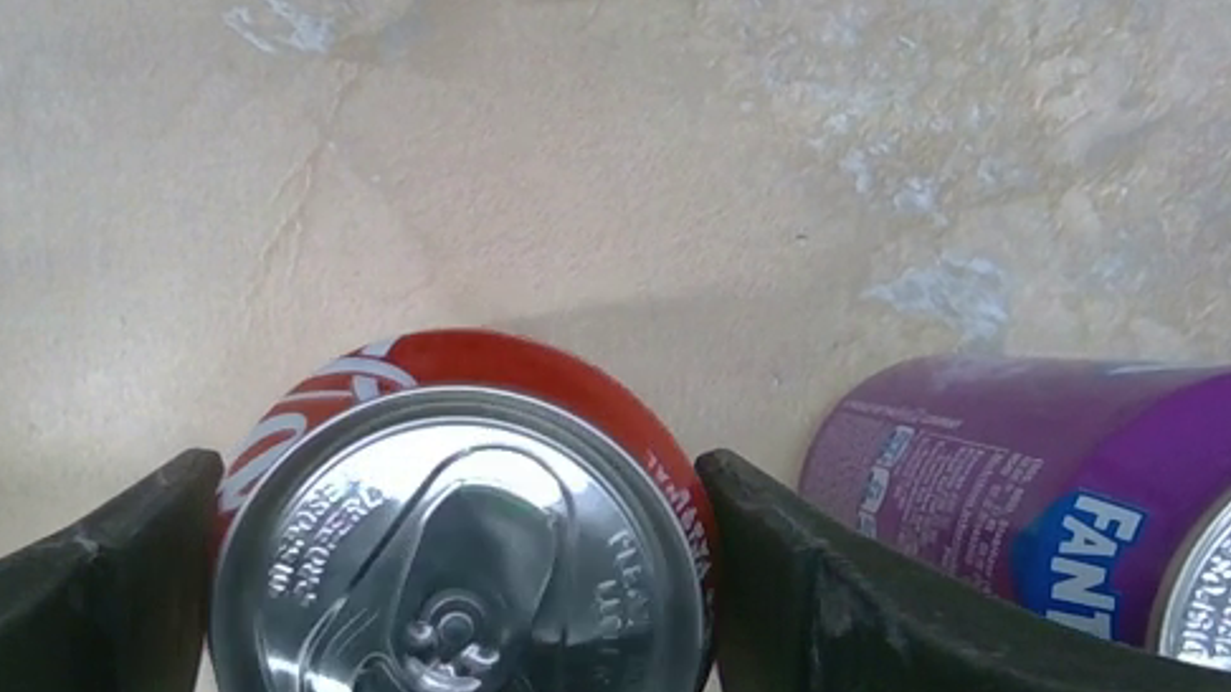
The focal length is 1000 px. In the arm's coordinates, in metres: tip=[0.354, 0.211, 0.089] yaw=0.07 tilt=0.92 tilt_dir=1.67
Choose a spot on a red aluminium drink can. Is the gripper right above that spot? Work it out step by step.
Red aluminium drink can: at (459, 614)
Where the gripper would land: (460, 473)
Offset right in the image ~ 0.002 m
Offset up in the image ~ -0.012 m
Image right, in the arm's axes = (cos(yaw), sin(yaw)) = (cos(0.07), sin(0.07)) = (0.998, 0.070)
Image up, in the arm's axes = (-sin(yaw), cos(yaw)) = (-0.070, 0.998)
Move = offset right * image right + offset up * image up = 0.002 * (0.998, 0.070) + (-0.012) * (-0.070, 0.998) = (0.003, -0.012) m
Target = tip + move = (0.354, 0.211) + (0.003, -0.012) = (0.357, 0.199) m
Length of the move = sqrt(0.003**2 + (-0.012)**2) = 0.012 m
Lined up (within 0.02 m)? 0.012 < 0.02, so yes
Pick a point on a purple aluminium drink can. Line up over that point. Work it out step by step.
Purple aluminium drink can: at (1090, 493)
Where the gripper would land: (460, 473)
Offset right in the image ~ 0.079 m
Offset up in the image ~ -0.001 m
Image right, in the arm's axes = (cos(yaw), sin(yaw)) = (cos(0.07), sin(0.07)) = (0.998, 0.070)
Image up, in the arm's axes = (-sin(yaw), cos(yaw)) = (-0.070, 0.998)
Move = offset right * image right + offset up * image up = 0.079 * (0.998, 0.070) + (-0.001) * (-0.070, 0.998) = (0.079, 0.005) m
Target = tip + move = (0.354, 0.211) + (0.079, 0.005) = (0.433, 0.216) m
Length of the move = sqrt(0.079**2 + 0.005**2) = 0.079 m
Lined up to begin with (within 0.02 m)? 0.079 >= 0.02, so no
